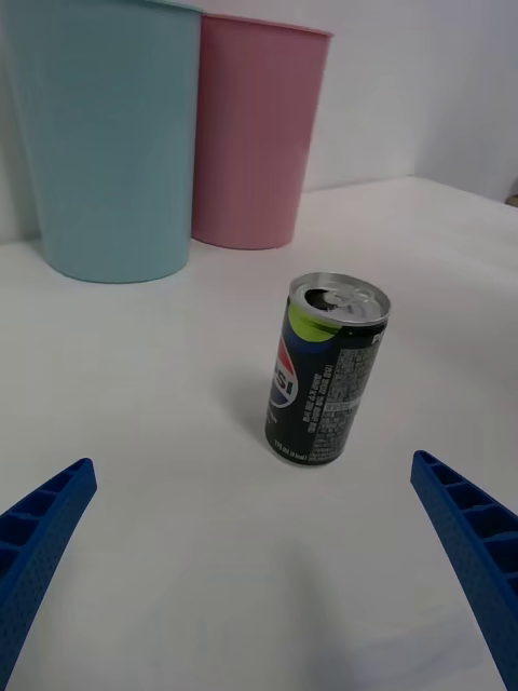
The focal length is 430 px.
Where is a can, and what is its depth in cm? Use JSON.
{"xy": [329, 339], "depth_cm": 20.0}
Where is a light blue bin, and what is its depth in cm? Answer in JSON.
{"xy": [108, 116], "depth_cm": 32.8}
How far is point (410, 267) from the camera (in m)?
0.526
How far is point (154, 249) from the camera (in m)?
0.408
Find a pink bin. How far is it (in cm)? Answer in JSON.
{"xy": [258, 102], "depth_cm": 42.0}
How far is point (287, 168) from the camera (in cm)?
47.4
